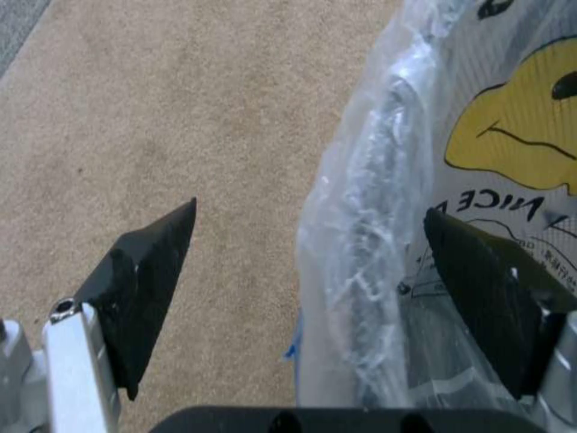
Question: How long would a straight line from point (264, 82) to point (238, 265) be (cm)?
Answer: About 19.8 cm

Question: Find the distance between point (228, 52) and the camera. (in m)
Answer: About 0.429 m

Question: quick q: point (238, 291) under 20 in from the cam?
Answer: Yes

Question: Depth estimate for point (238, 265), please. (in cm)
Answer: About 33.7 cm

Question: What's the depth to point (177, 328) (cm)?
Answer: About 32.1 cm

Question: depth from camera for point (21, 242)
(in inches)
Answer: About 14.2 in

